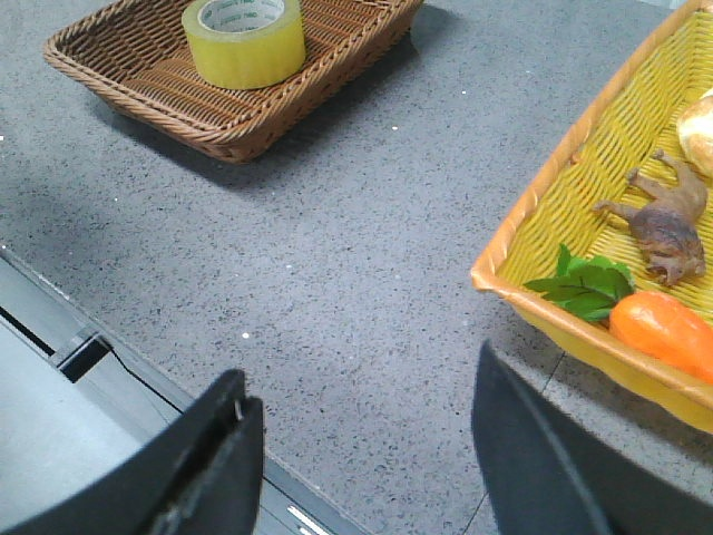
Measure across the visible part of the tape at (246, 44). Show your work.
Actual size ≈ 10.6 cm
Opposite edges: (189, 44), (304, 44)
Size in pixels = 304 - 189 = 115 px
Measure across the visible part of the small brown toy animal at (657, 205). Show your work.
Actual size ≈ 7.3 cm
Opposite edges: (629, 174), (703, 256)
Size in pixels = √((703 - 629)² + (256 - 174)²) = 110 px
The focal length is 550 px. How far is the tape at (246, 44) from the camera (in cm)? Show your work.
Distance from the camera = focal length × actual size / size in pixels = 550 × 10.6 / 115 = 50.7 cm
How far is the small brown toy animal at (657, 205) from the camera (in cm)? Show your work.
Distance from the camera = focal length × actual size / size in pixels = 550 × 7.3 / 110 = 36.5 cm
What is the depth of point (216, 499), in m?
0.086
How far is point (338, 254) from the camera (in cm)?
40.9
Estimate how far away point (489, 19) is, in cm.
61.4
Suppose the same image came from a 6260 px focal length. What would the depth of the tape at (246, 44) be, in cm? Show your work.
Distance from the camera = focal length × actual size / size in pixels = 6260 × 10.6 / 115 = 577.0 cm
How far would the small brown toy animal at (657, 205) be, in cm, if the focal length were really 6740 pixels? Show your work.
Distance from the camera = focal length × actual size / size in pixels = 6740 × 7.3 / 110 = 447.3 cm
